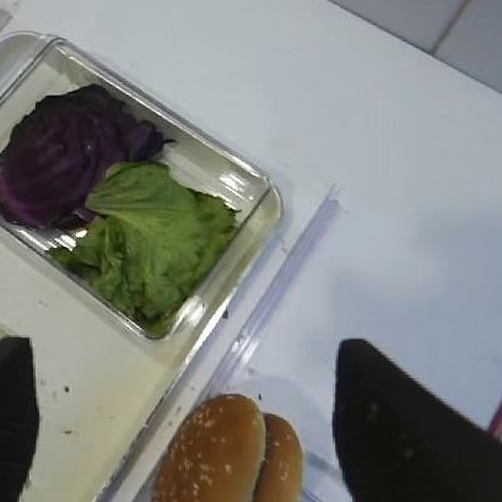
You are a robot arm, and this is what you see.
To line the gripper up with the lettuce, it needs to move 2.0 cm left.
Depth-wise, along the approach, the lettuce lies in front of the fingers by 27.0 cm.
